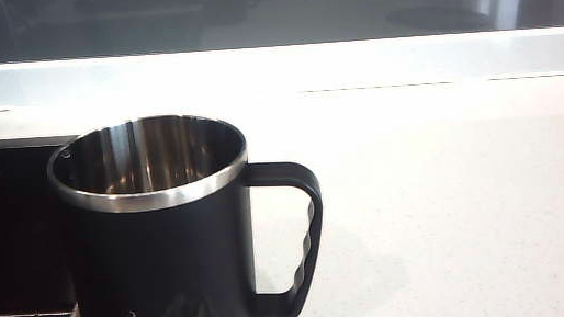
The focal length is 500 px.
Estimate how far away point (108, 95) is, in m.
0.621
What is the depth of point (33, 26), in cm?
60.5
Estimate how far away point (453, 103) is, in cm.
55.6
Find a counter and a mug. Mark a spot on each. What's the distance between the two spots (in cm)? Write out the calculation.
Counter: at (453, 214), depth ~ 35.4 cm
Mug: at (161, 246), depth ~ 18.9 cm
Difference across the image ~ 18.2 cm
Depth difference = 35.4 - 18.9 = 16.5 cm
Distance = sqrt(difference across the image**2 + depth difference**2) = sqrt(18.2**2 + 16.5**2) = 24.6 cm
